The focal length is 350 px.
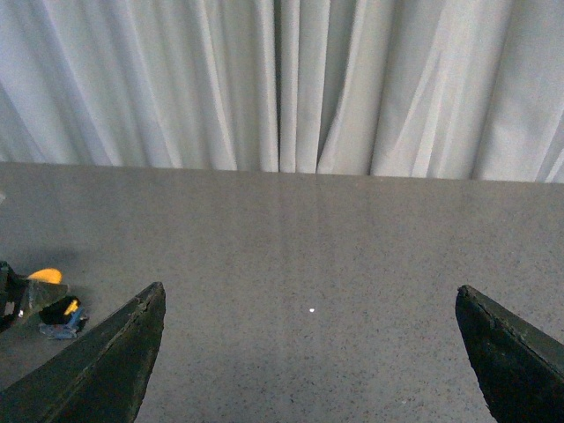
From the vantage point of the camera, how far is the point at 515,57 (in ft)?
1.709

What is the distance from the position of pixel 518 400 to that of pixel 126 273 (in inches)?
18.10

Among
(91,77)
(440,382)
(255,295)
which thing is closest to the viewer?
(440,382)

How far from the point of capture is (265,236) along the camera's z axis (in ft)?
1.698

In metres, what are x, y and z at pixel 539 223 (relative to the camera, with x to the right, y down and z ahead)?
(0.388, 0.012, 0.523)

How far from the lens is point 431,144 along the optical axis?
61.6 centimetres

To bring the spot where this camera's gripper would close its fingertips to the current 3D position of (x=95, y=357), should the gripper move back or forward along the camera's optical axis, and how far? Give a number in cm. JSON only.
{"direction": "back", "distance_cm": 3.2}

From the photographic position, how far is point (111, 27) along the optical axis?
606mm

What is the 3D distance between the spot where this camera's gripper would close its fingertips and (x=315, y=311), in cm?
30.4

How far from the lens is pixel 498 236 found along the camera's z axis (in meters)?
0.500

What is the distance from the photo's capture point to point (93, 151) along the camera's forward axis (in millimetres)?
743

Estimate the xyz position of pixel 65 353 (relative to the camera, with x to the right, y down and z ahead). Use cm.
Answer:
(-4.3, 2.8, 7.0)

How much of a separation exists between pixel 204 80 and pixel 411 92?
348mm

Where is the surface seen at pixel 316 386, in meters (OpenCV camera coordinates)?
(0.031, 0.154, 0.316)

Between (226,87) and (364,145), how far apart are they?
0.277 metres

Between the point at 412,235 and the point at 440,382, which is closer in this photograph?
the point at 440,382

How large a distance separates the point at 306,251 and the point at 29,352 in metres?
0.332

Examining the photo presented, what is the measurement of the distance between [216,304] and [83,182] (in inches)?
18.16

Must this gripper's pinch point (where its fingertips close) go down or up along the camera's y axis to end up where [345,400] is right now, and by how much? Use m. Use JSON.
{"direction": "down", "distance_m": 0.138}

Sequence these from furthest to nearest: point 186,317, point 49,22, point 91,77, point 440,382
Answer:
point 91,77
point 49,22
point 186,317
point 440,382

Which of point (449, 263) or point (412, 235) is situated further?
point (412, 235)

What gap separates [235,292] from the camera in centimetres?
42.0

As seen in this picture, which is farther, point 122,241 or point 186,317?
point 122,241

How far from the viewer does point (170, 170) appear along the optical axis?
73.2 cm

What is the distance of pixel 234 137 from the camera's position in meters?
0.699

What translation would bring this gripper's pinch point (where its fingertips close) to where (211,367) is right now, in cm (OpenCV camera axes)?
(-7.5, 12.3, 23.5)

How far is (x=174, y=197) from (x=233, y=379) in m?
0.385
